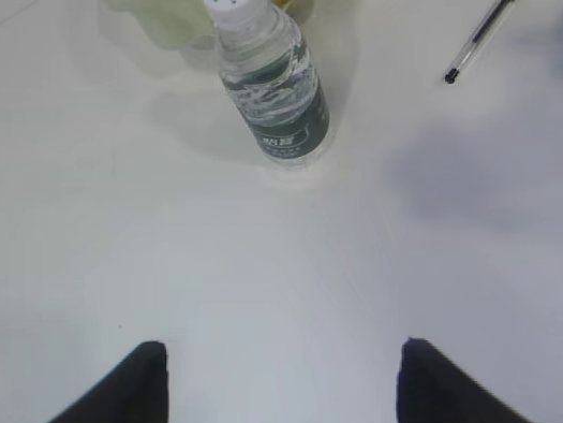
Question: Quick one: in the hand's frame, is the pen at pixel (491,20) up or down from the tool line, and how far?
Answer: 8.4 centimeters up.

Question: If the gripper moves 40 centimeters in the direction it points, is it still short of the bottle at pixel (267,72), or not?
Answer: No.

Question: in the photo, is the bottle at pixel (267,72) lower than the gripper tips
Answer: No.

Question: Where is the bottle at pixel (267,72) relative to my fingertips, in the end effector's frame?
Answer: 0.6 centimeters to the left, then 5.4 centimeters up, then 21.7 centimeters forward.

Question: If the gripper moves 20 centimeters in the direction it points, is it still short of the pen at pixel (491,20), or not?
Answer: Yes.

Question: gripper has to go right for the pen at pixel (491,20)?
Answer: Yes.

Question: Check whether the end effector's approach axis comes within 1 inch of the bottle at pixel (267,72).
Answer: No.

